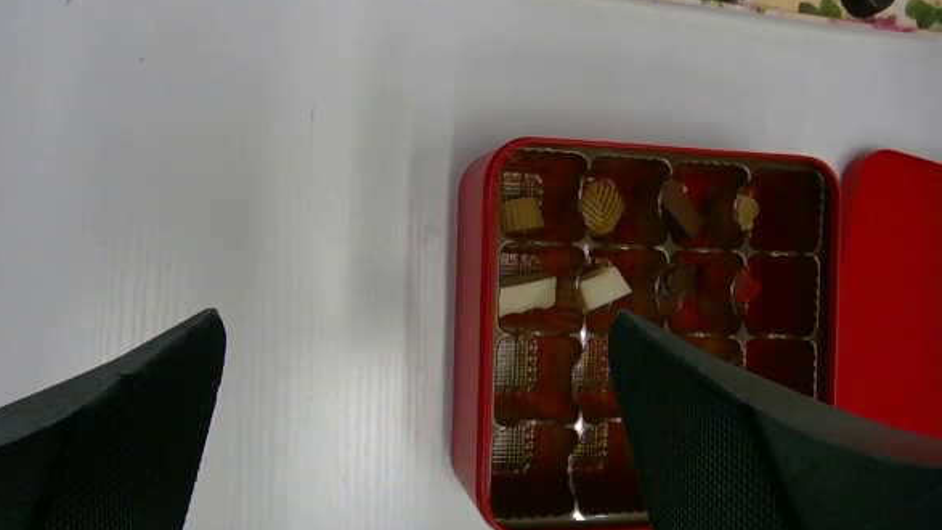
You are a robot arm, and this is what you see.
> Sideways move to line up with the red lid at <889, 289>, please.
0.284 metres right
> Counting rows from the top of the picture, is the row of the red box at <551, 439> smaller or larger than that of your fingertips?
larger
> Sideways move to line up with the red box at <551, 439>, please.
0.067 metres right
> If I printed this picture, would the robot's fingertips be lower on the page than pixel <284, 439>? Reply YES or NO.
NO
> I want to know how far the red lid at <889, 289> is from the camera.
0.379 metres
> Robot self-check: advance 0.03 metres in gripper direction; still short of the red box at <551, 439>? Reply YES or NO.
YES
